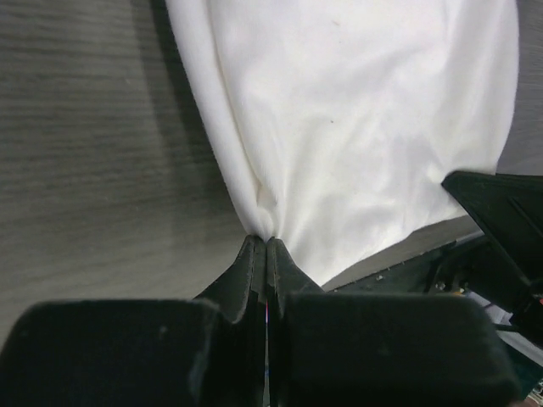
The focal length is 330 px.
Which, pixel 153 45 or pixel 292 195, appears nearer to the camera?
pixel 153 45

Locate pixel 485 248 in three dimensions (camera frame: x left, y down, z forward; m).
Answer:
(-0.261, 0.053, 0.404)

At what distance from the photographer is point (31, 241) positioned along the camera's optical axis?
5.21 inches

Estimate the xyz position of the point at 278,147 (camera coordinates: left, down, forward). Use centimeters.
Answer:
(-0.3, -2.6, 15.0)

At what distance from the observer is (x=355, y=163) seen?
180mm

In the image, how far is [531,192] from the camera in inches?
7.86

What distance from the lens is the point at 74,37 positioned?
11.4 cm

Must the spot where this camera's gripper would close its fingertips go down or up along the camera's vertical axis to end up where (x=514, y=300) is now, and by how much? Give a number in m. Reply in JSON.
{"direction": "down", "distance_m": 0.087}

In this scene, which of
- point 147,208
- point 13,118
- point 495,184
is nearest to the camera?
point 13,118

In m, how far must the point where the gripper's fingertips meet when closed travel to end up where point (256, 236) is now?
0.009

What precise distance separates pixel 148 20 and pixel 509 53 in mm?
211

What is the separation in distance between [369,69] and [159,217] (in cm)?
13.2

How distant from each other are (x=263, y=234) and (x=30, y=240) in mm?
94

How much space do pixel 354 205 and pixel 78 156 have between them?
13.2 centimetres

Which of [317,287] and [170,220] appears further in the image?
[170,220]

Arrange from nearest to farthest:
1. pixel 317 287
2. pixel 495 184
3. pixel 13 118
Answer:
1. pixel 317 287
2. pixel 13 118
3. pixel 495 184

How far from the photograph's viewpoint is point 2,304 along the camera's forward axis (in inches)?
5.36

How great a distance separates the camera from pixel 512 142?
1.159ft

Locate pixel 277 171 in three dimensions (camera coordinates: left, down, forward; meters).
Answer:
(-0.002, -0.015, 0.150)

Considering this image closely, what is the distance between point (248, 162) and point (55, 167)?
0.075m

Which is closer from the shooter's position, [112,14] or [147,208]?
[112,14]

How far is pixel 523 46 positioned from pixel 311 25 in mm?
246

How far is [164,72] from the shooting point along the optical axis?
0.442 feet

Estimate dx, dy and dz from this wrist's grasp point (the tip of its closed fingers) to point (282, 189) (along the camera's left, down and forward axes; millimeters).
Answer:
(-8, -25, 4)

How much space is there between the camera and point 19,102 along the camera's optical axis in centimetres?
11.3

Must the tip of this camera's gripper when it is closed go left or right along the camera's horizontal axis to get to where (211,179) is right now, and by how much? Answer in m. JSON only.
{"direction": "left", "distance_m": 0.027}

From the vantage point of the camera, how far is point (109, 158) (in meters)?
0.137
